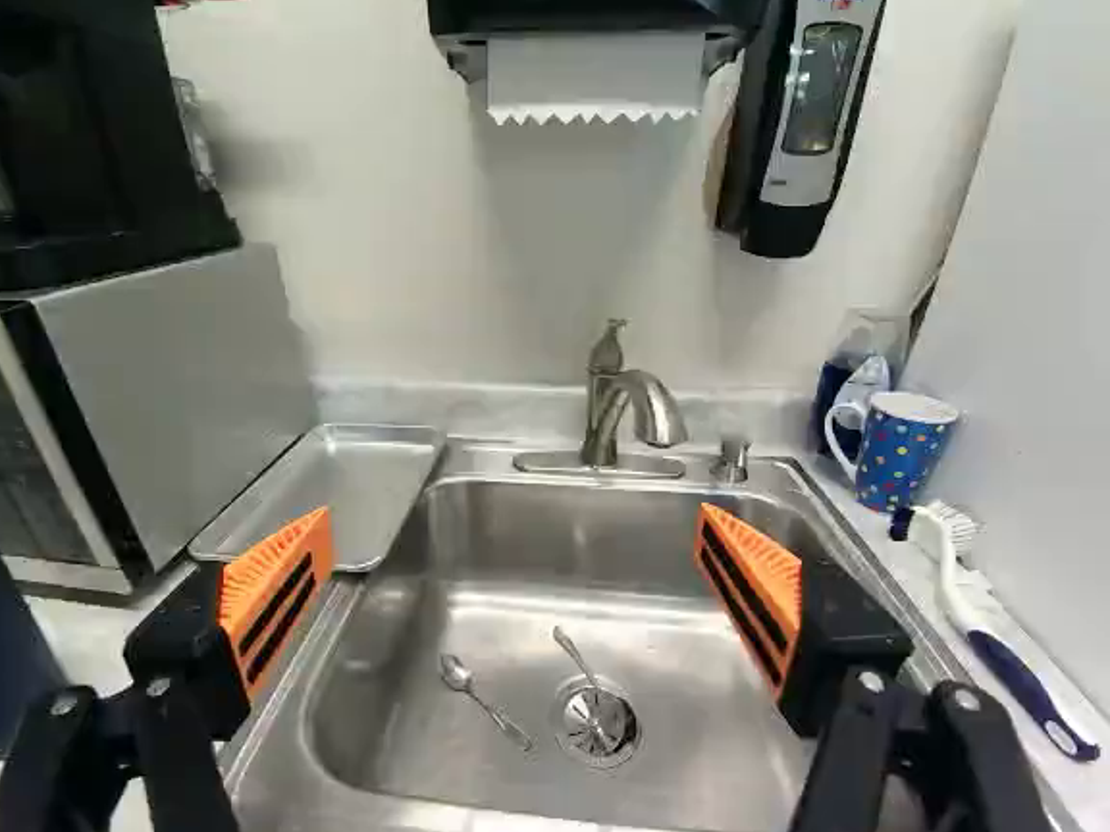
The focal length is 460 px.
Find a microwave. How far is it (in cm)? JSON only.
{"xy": [79, 424], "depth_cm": 39.8}
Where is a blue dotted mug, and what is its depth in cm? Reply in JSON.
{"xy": [906, 428], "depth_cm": 54.3}
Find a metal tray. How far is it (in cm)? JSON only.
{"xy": [367, 470], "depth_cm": 71.2}
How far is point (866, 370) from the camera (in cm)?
61.4
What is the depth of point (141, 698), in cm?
10.0
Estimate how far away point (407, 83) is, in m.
0.603
